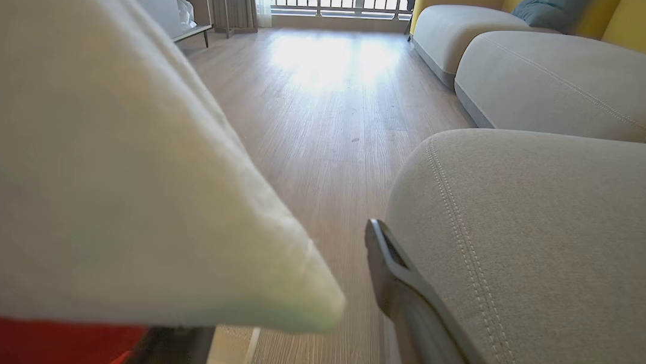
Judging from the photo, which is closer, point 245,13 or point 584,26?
point 584,26

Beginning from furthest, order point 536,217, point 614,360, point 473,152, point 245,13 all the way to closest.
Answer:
point 245,13, point 473,152, point 536,217, point 614,360

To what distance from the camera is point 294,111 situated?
1.349 metres

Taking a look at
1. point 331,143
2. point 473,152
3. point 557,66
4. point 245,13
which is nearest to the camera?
point 473,152

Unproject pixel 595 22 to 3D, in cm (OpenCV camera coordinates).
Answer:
(116.9, -68.6, 130.3)

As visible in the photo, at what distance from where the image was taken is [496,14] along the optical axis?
5.541 feet

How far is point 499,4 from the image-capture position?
2142 millimetres

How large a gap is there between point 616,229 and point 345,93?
54.58 inches

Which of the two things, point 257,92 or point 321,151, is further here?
point 257,92

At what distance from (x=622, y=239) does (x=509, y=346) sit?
5.92 inches

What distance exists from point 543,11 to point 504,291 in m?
1.713

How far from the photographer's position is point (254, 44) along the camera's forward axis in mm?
2435

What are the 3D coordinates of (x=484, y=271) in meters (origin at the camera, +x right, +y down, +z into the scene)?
(0.140, 0.078, 0.269)

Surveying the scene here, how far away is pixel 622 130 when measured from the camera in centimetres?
60.0

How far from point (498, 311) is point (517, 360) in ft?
0.123

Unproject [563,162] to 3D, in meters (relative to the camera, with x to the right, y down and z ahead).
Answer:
(0.291, -0.023, 0.375)

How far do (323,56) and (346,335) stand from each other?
6.689 feet

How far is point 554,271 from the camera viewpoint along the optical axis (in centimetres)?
24.8

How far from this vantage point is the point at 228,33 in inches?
107.67

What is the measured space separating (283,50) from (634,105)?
2104 mm

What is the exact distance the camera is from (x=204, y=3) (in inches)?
83.65

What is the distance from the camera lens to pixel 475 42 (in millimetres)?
1316

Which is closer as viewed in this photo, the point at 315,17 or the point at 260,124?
the point at 260,124
